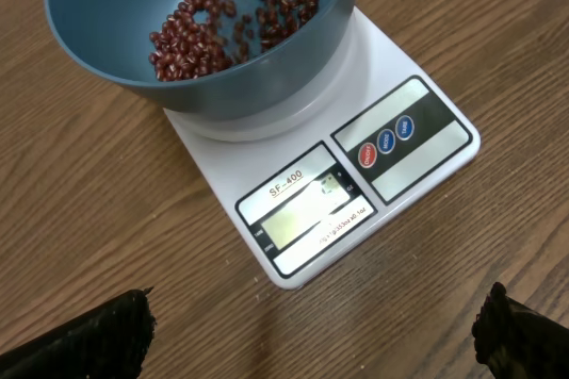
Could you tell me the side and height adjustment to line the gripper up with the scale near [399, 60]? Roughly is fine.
5 cm right, 5 cm up

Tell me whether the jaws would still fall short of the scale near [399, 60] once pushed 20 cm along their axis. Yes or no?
no

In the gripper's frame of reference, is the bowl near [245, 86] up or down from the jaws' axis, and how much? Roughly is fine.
5 cm up

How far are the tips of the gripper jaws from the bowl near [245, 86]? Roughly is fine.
approximately 10 cm

